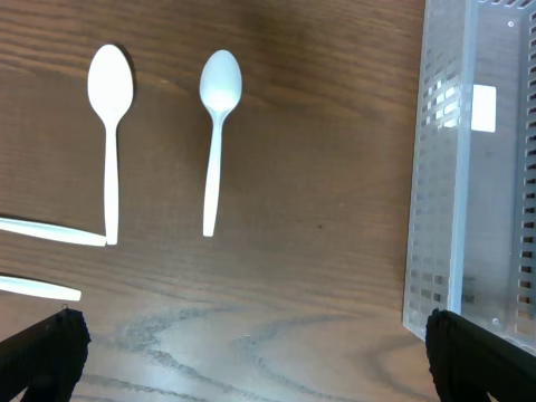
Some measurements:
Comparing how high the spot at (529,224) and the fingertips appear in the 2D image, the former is higher.
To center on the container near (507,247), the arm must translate right.
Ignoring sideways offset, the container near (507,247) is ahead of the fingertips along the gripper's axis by 21.8 cm.
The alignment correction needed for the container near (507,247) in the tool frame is 24.2 cm to the right and 11.7 cm down.
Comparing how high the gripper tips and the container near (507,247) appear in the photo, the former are lower.
